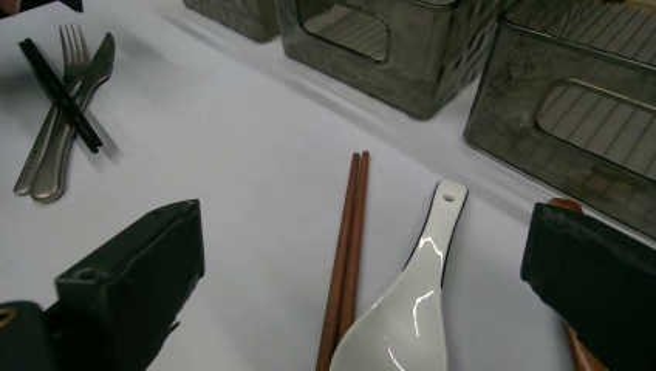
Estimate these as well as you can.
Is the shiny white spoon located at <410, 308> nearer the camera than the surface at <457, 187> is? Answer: yep
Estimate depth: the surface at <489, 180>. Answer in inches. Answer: 7.6 in
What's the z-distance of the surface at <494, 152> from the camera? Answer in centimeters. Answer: 19.8 cm
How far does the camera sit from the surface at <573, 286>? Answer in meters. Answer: 0.073 m
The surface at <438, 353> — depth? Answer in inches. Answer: 5.1 in
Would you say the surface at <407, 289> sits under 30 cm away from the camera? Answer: yep
